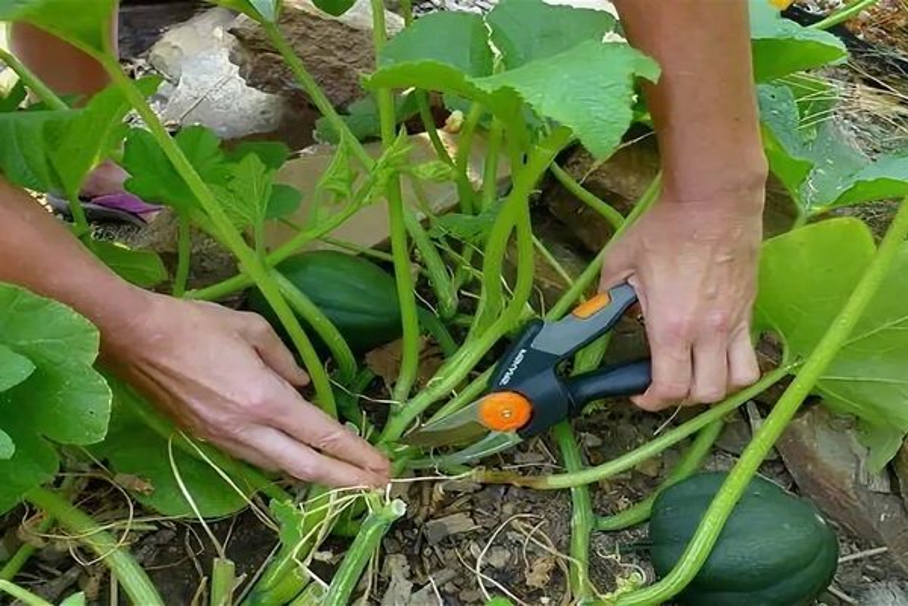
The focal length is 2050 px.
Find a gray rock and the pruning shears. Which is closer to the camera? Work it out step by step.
Gray rock: pixel (211, 81), depth ≈ 187.4 cm
Pruning shears: pixel (539, 384), depth ≈ 128.7 cm
Compare the depths: 128.7 < 187.4
Closer to the camera: pruning shears
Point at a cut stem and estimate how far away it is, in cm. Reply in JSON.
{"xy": [643, 449], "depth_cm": 131.6}
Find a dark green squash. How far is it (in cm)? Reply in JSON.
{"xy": [341, 297], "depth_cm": 141.3}
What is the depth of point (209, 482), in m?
1.320
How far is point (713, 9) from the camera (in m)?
1.163
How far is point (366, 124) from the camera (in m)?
1.529
